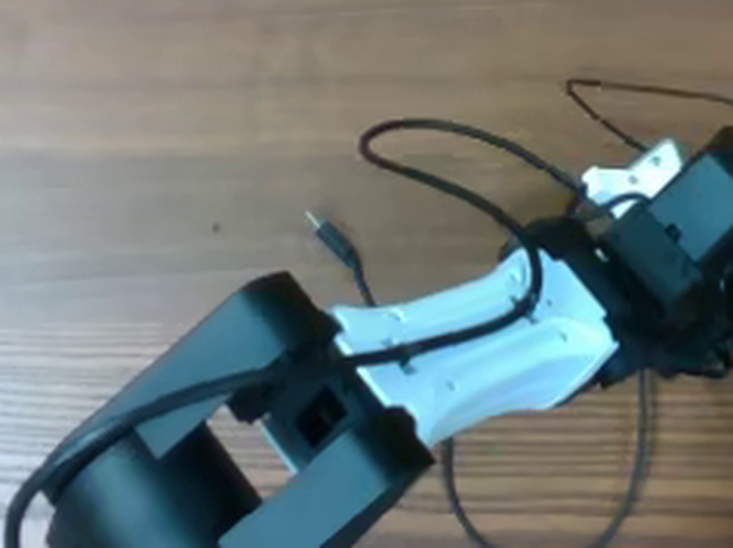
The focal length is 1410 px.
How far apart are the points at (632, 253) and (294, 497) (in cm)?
28.4
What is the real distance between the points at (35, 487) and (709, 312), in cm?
39.0
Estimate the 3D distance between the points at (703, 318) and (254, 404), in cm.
31.6
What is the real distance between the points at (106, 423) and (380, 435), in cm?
9.7
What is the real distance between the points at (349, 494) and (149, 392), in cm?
8.1
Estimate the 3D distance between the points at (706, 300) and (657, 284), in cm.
6.7
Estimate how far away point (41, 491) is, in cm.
50.0
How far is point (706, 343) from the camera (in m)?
0.814
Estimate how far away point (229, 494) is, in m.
0.501
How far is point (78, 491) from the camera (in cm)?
49.1
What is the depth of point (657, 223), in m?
0.697
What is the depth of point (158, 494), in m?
0.488
